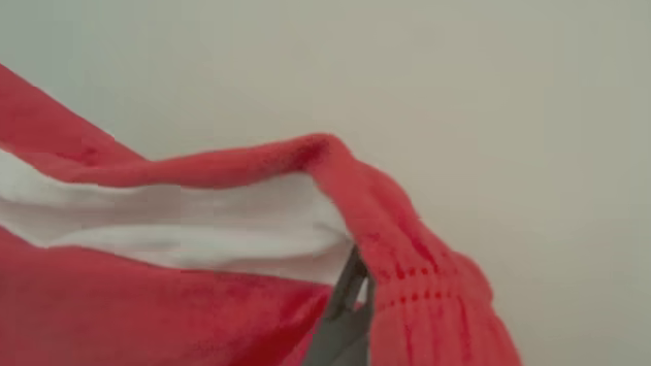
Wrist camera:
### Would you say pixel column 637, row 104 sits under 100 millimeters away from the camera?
no

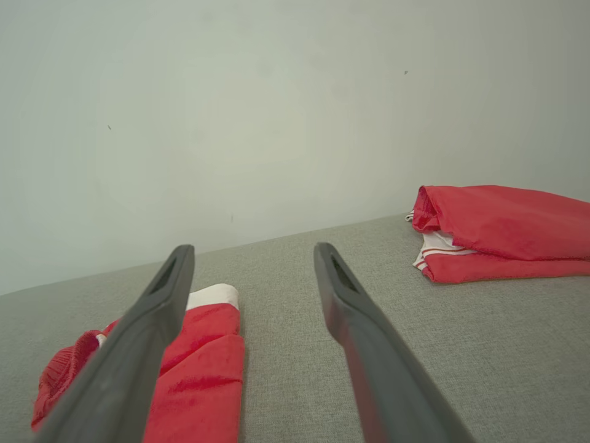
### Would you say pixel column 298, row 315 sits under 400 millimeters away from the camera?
yes

